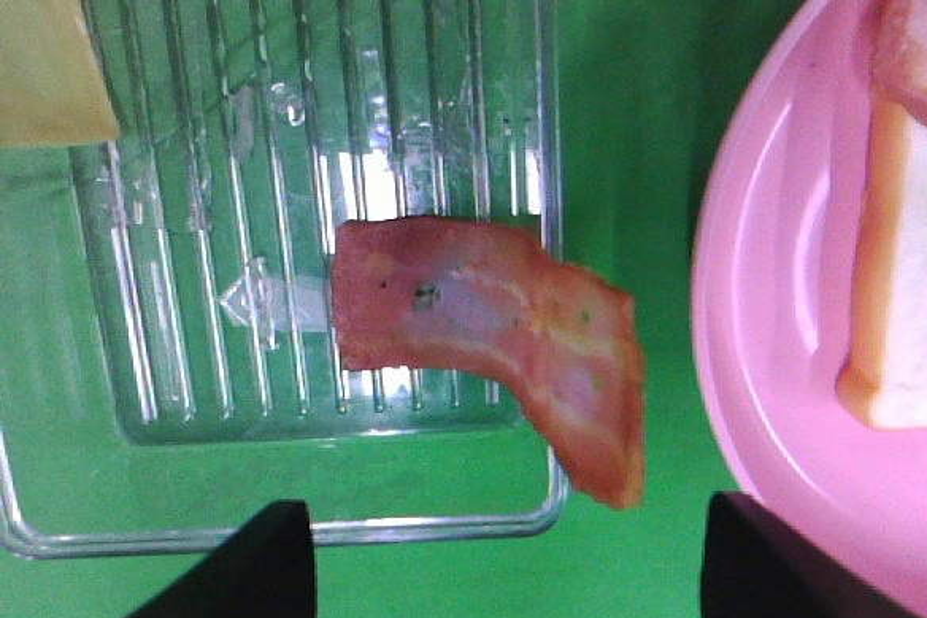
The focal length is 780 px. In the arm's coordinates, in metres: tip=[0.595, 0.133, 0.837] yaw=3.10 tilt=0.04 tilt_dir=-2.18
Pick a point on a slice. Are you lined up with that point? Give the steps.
Slice: at (435, 293)
Where the gripper would land: (491, 353)
Error right in the image ~ -0.016 m
Error up in the image ~ 0.013 m
Image right, in the arm's axes = (cos(yaw), sin(yaw)) = (cos(3.10), sin(3.10)) = (-0.999, 0.042)
Image up, in the arm's axes = (-sin(yaw), cos(yaw)) = (-0.042, -0.999)
Move = error right * image right + error up * image up = -0.016 * (-0.999, 0.042) + 0.013 * (-0.042, -0.999) = (0.015, -0.014) m
New position = tip + move = (0.595, 0.133) + (0.015, -0.014) = (0.610, 0.119) m
Length of the move = sqrt(0.015**2 + (-0.014)**2) = 0.021 m
Lined up (within 0.02 m)? 0.021 >= 0.02, so no
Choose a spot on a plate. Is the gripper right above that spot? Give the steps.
Plate: at (911, 507)
Where the gripper would land: (491, 353)
Error right in the image ~ 0.123 m
Error up in the image ~ -0.047 m
Image right, in the arm's axes = (cos(yaw), sin(yaw)) = (cos(3.10), sin(3.10)) = (-0.999, 0.042)
Image up, in the arm's axes = (-sin(yaw), cos(yaw)) = (-0.042, -0.999)
Move = error right * image right + error up * image up = 0.123 * (-0.999, 0.042) + (-0.047) * (-0.042, -0.999) = (-0.121, 0.052) m
New position = tip + move = (0.595, 0.133) + (-0.121, 0.052) = (0.474, 0.185) m
Length of the move = sqrt((-0.121)**2 + 0.052**2) = 0.132 m
Lined up (within 0.02 m)? 0.132 >= 0.02, so no
